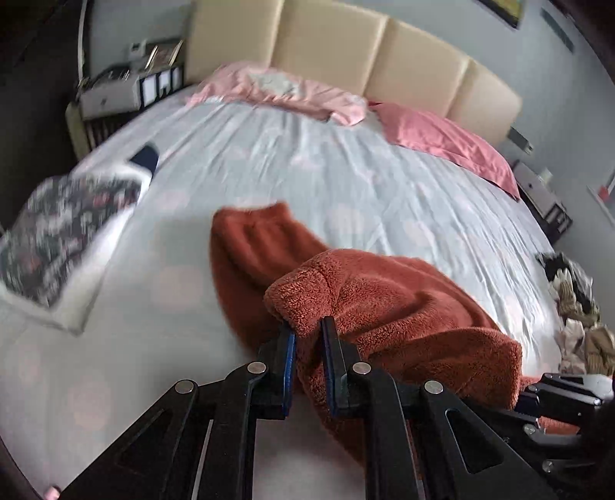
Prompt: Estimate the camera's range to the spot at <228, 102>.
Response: Its depth is about 658 mm.

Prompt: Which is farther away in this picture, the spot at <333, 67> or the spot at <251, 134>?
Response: I'd go with the spot at <333, 67>.

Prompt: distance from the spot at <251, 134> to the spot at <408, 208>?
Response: Roughly 410 mm in a straight line.

